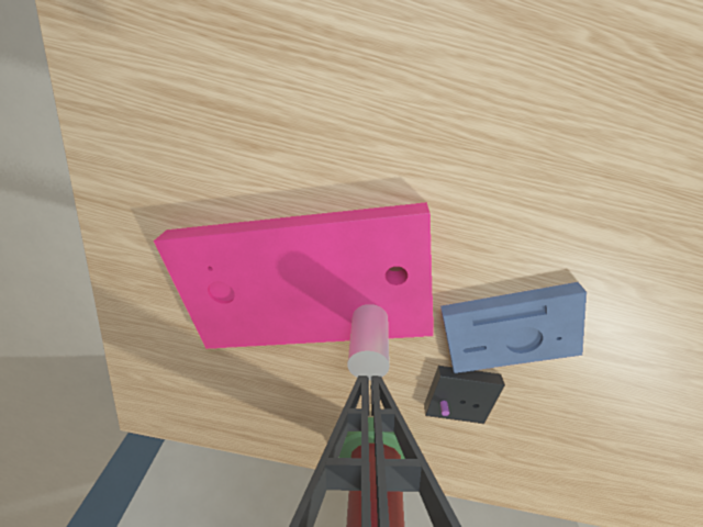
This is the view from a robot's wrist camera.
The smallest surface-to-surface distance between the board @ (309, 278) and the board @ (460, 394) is 0.057 metres.
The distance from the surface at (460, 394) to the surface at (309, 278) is 0.193 metres.
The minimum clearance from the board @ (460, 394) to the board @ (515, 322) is 0.007 metres.
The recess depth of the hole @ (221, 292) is 0.004 metres.
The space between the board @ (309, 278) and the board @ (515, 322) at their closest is 0.009 metres.
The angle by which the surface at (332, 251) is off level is 0°.
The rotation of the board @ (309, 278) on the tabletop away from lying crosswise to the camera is 8°.
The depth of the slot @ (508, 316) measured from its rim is 0.003 metres.
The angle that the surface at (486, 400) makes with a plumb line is 90°.
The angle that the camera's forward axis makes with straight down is 32°.
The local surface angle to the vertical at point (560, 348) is 90°.
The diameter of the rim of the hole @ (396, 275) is 0.017 metres.
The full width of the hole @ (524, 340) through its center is 0.030 metres.
